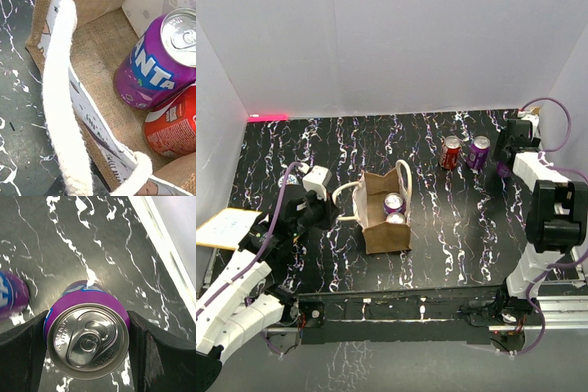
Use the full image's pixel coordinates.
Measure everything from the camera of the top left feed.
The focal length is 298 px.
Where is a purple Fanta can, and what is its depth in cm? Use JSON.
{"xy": [165, 57], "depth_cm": 24.4}
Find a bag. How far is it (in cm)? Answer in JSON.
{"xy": [97, 57], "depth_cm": 35.1}
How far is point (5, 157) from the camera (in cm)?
31.4
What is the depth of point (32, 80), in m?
0.33
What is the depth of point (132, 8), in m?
0.34
